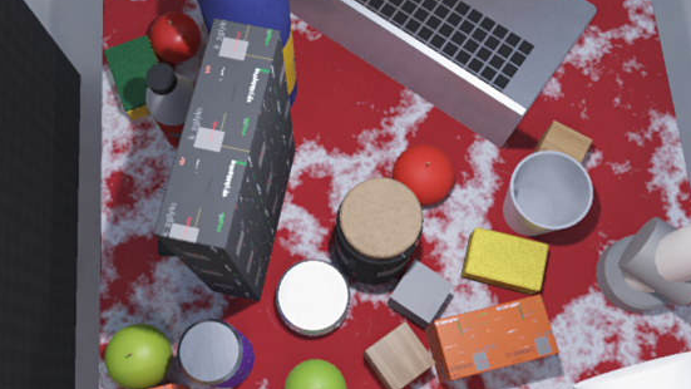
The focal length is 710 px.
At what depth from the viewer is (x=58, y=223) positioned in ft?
4.567

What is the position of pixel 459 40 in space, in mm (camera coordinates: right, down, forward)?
(144, -194, 917)

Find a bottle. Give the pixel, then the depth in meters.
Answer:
[168,101], 0.750 meters

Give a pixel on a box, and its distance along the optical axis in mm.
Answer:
(490, 338), 743 mm

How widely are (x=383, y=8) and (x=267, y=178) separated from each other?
13.61 inches

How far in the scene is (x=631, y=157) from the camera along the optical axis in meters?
0.891

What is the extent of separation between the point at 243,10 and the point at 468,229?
37.9 centimetres

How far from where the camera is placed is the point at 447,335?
743 millimetres

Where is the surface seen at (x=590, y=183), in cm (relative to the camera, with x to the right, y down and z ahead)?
(26.4, -1.1, 78.5)

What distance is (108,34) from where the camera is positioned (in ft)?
3.028

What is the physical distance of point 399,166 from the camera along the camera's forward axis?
32.47 inches

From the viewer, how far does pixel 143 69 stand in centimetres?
87.1

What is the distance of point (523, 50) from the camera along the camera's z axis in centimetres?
91.5

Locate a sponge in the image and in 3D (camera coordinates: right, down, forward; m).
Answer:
(132, 73), at (-0.262, -0.149, 0.869)

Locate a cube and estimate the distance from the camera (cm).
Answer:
[399,358], 76.3 cm

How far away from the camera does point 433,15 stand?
926 mm

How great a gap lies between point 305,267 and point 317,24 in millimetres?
308
